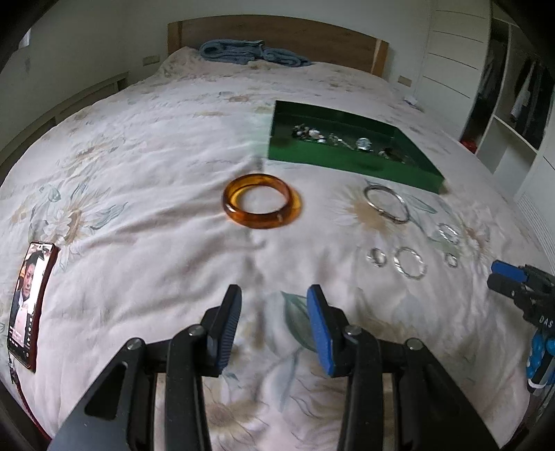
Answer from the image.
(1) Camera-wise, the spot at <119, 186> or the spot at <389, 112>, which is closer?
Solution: spot at <119, 186>
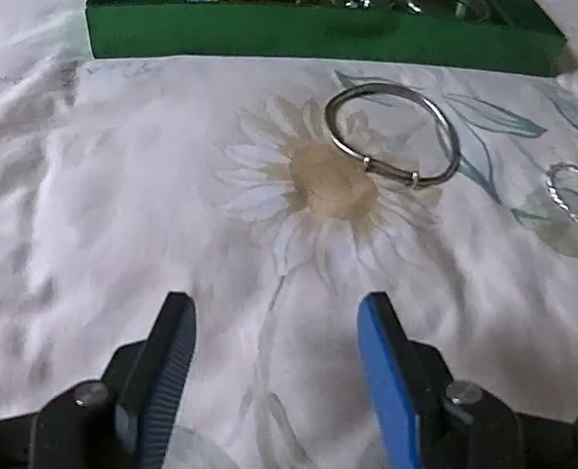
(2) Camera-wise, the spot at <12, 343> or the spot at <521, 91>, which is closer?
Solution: spot at <12, 343>
